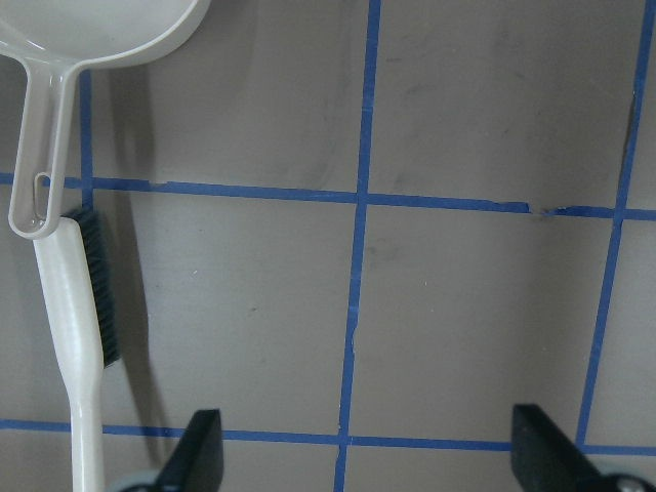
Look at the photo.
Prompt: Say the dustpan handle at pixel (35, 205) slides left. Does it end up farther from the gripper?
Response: Yes.

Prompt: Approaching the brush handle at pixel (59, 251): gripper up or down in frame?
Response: up

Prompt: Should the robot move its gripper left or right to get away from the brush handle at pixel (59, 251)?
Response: right

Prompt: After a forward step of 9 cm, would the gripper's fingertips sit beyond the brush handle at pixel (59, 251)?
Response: No.

